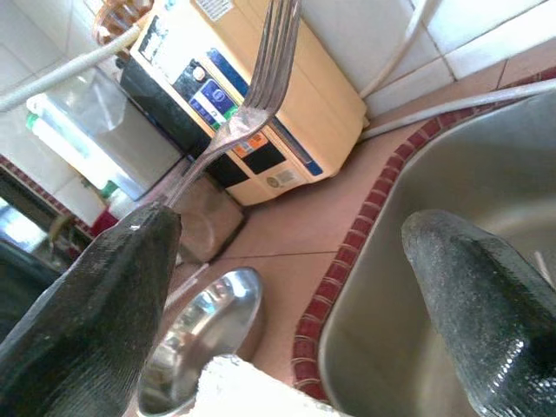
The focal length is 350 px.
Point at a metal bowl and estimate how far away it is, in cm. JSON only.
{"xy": [221, 323], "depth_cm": 38.1}
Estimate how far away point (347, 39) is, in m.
0.456
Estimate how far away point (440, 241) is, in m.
0.082
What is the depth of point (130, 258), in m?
0.071
